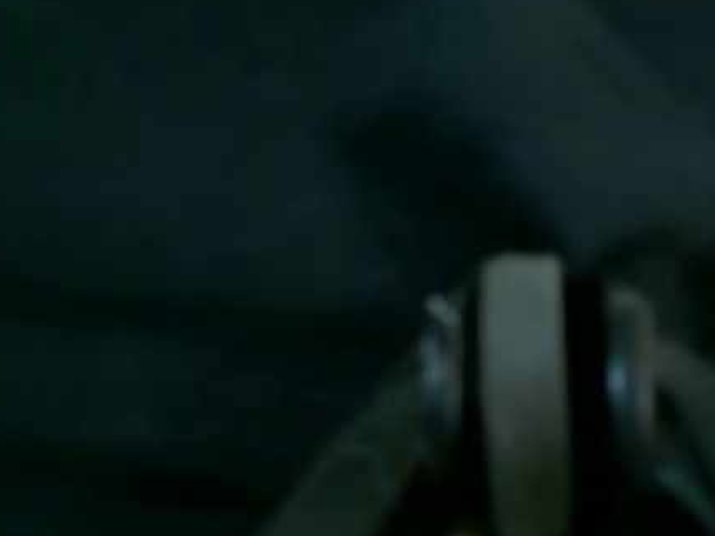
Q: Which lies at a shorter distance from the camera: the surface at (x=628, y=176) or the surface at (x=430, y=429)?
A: the surface at (x=430, y=429)
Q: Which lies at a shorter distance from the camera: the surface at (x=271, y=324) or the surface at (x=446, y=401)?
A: the surface at (x=446, y=401)
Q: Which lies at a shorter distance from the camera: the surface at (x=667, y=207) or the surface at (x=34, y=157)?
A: the surface at (x=667, y=207)
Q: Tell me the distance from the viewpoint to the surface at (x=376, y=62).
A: 6 in
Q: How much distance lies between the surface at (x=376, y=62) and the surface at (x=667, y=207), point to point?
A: 2 in
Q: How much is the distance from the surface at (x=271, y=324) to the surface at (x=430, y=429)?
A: 2 in
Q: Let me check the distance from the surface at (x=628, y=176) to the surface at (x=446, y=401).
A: 2 in
